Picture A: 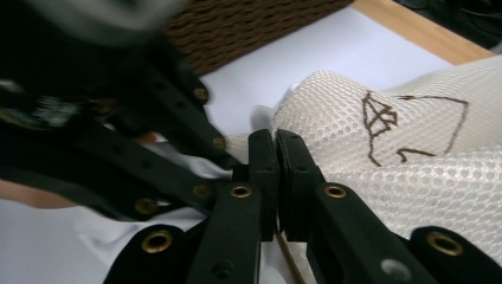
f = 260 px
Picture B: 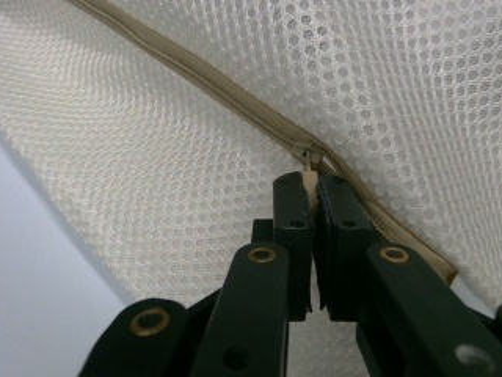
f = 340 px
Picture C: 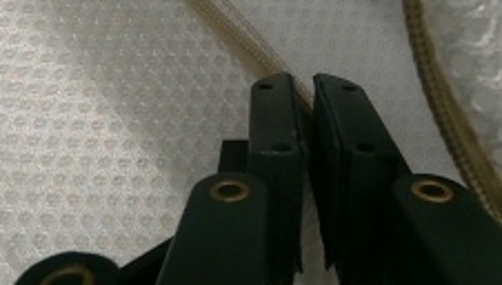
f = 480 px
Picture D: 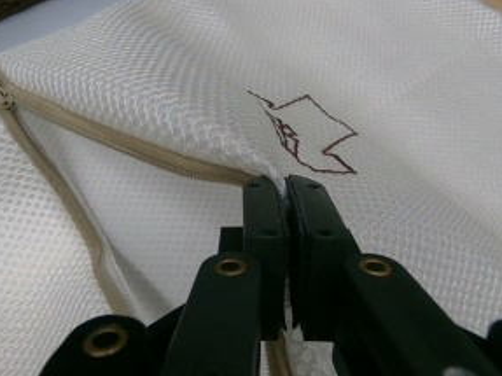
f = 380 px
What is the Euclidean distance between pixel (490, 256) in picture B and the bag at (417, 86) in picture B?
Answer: It's about 64 mm.
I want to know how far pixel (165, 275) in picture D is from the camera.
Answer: Somewhere near 158 mm.
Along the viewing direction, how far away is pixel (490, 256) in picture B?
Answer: Maybe 112 mm.
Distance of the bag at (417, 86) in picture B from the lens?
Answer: Roughly 106 mm.
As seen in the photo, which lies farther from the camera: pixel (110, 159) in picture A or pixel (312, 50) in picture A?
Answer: Pixel (312, 50) in picture A.
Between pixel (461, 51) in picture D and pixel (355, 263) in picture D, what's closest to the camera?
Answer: Pixel (355, 263) in picture D.
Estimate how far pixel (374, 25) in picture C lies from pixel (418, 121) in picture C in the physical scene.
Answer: Roughly 26 mm.
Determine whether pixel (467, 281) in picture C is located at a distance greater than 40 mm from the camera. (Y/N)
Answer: Y.
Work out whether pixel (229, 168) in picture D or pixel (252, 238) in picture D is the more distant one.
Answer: I'd go with pixel (229, 168) in picture D.
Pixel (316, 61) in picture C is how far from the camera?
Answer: 114 mm, roughly.
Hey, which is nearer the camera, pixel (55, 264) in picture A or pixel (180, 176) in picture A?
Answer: Pixel (180, 176) in picture A is in front.
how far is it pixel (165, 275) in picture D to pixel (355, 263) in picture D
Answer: About 105 mm apart.
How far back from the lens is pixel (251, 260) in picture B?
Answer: That's 68 mm.
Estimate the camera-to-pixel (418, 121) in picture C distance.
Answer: 116 mm.
